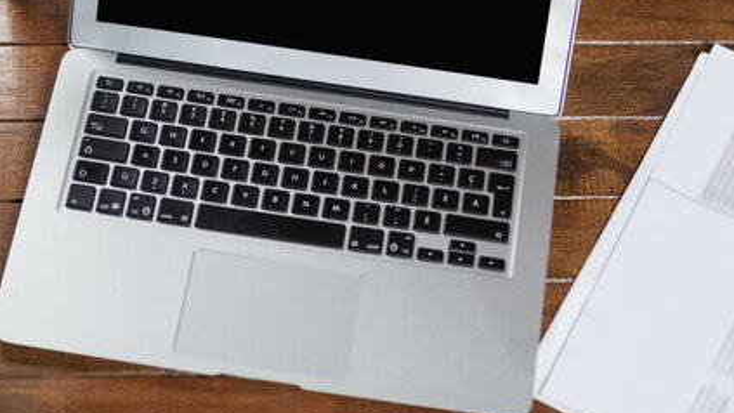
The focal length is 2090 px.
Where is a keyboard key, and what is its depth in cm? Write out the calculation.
Position in the image: (271, 226)
Edges: (196, 216), (344, 236)
Size in pixels = √((344 − 196)² + (236 − 216)²) = 149 px
Real size ≈ 9.1 cm
Depth = focal length × real size / size in pixels = 2090 × 9.1 / 149 = 127.6 cm
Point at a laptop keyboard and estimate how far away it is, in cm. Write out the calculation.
Position in the image: (297, 172)
Edges: (82, 141), (512, 203)
Size in pixels = √((512 − 82)² + (203 − 141)²) = 434 px
Real size ≈ 27.0 cm
Depth = focal length × real size / size in pixels = 2090 × 27.0 / 434 = 130.0 cm
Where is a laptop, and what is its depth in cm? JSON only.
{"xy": [309, 66], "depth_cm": 131.5}
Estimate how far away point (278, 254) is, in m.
1.278
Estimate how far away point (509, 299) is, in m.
1.265
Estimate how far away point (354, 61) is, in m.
1.313
